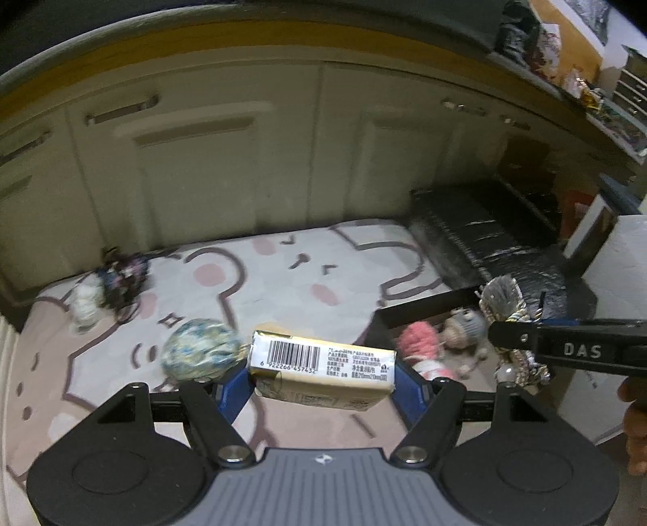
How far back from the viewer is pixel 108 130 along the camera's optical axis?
274 mm

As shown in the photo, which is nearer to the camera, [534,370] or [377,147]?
[534,370]

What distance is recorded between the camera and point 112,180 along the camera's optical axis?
329mm

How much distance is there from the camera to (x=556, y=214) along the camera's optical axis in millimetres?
550

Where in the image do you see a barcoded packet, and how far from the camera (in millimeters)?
(322, 370), 136 millimeters

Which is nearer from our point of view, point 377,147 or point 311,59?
point 311,59

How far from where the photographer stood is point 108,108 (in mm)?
251

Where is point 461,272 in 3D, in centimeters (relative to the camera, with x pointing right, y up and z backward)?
(21.5, 3.9, -44.4)

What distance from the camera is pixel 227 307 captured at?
1.305ft

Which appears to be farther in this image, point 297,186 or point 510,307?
point 297,186

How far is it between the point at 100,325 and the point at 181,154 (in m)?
0.270

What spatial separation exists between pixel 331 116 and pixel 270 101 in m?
0.095

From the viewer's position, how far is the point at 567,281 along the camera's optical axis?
15.94 inches

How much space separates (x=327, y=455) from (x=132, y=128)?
1.389 ft

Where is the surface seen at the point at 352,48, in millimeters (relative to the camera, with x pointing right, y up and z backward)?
(36, 317, -289)

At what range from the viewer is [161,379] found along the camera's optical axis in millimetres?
315

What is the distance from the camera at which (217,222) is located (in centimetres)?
46.0

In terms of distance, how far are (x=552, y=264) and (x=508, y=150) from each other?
0.290 metres
